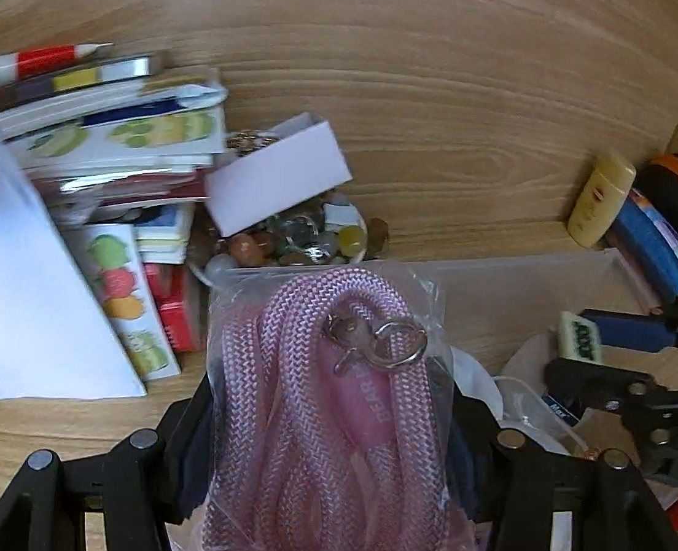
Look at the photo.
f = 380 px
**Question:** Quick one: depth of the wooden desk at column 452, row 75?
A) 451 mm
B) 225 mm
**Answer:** B

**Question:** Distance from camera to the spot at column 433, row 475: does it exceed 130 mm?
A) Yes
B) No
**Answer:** B

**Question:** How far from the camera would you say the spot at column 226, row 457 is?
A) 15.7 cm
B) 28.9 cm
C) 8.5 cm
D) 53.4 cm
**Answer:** C

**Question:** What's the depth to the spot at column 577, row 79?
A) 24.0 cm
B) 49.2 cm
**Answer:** A

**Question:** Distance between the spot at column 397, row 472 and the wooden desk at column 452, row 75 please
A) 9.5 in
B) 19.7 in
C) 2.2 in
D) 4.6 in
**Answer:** A

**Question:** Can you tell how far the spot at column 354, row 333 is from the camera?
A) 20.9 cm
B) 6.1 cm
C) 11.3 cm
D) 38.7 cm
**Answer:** C

